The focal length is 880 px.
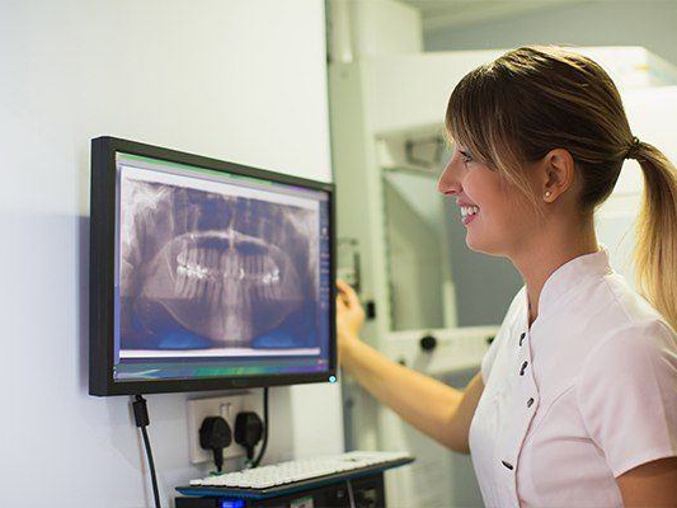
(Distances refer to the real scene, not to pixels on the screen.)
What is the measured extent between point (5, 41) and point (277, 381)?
73 cm

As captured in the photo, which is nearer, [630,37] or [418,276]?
[418,276]

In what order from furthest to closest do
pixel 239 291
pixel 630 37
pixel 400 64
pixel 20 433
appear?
1. pixel 630 37
2. pixel 400 64
3. pixel 239 291
4. pixel 20 433

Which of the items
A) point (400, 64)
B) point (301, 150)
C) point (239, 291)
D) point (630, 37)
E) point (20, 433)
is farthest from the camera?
point (630, 37)

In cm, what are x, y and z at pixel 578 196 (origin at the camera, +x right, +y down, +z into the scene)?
(37, -9, 136)

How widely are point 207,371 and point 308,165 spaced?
57 cm

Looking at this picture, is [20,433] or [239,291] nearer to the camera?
[20,433]

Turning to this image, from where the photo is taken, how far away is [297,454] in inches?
69.4

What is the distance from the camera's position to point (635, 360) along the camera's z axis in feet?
3.93

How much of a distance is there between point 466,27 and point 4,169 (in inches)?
97.3

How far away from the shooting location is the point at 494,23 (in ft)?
11.0

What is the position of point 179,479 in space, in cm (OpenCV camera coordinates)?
(-26, 37, 148)

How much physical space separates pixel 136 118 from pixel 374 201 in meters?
0.97

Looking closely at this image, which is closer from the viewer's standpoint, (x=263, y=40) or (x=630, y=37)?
(x=263, y=40)

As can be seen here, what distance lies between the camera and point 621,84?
217 centimetres

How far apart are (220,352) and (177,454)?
0.60 ft

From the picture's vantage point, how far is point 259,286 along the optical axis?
157 centimetres

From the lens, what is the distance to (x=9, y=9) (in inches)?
49.5

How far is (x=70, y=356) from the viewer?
1299 millimetres

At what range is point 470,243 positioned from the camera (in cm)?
142

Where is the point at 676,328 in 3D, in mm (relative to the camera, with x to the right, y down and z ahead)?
(524, 115, 1362)

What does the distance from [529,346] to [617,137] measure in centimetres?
35

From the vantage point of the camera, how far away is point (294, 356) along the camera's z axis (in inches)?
64.7
